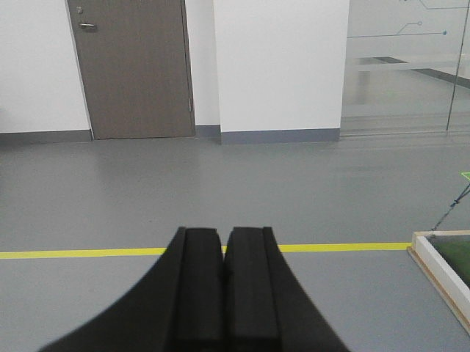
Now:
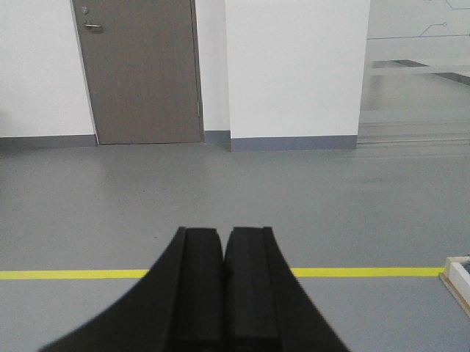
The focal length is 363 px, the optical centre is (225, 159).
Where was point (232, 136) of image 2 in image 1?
[222, 130]
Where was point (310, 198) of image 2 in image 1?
[294, 185]
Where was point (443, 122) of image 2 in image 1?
[420, 115]
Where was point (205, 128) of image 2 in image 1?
[197, 123]
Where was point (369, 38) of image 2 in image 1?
[349, 36]
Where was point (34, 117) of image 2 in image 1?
[31, 114]
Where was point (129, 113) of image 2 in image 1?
[123, 109]
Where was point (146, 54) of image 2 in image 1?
[139, 52]
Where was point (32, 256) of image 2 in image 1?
[35, 239]
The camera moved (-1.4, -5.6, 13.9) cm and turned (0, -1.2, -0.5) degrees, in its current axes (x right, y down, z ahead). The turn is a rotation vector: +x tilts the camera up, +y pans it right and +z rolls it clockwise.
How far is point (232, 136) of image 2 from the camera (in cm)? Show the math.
Same point in image 1: (222, 130)
Lens distortion: small
Corrected for the turn = (222, 130) rotated by (0, 1.2, 0.5) degrees = (230, 130)
Disparity in y = 130 - 136 = -6 px, too small to triangulate
Depth by eye: about 276.6 cm
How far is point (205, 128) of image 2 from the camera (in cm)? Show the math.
Same point in image 1: (197, 123)
Lens distortion: small
Corrected for the turn = (197, 123) rotated by (0, 1.2, 0.5) degrees = (205, 123)
Disparity in y = 123 - 128 = -5 px, too small to triangulate
Depth by eye: about 299.9 cm
